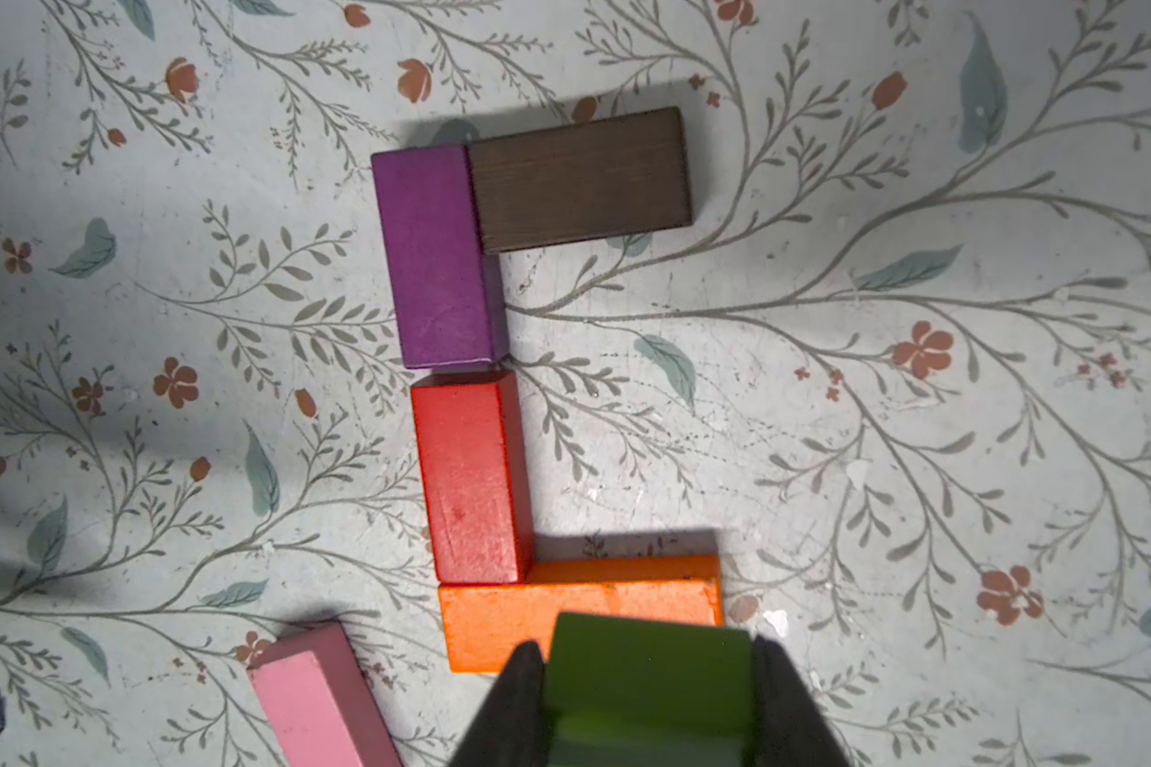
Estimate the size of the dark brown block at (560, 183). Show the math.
True size ≈ 5.9 cm
Endpoints: (475, 197), (685, 165)
Size in the image = √((685 - 475)² + (197 - 165)²) = 212 px
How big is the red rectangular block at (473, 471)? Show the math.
True size ≈ 6.2 cm
Endpoints: (462, 374), (487, 583)
Size in the image = √((487 - 462)² + (583 - 374)²) = 210 px
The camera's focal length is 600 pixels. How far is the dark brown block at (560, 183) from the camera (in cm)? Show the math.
Depth = focal length × true size / size in the image = 600 × 5.9 / 212 = 16.7 cm
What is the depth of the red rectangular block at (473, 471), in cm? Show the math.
Depth = focal length × true size / size in the image = 600 × 6.2 / 210 = 17.7 cm
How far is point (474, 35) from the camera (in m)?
0.175
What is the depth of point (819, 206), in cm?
17.1
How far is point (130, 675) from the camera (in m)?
0.228
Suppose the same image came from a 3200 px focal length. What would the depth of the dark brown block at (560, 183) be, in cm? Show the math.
Depth = focal length × true size / size in the image = 3200 × 5.9 / 212 = 89.1 cm
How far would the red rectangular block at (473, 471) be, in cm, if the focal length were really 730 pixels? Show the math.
Depth = focal length × true size / size in the image = 730 × 6.2 / 210 = 21.6 cm
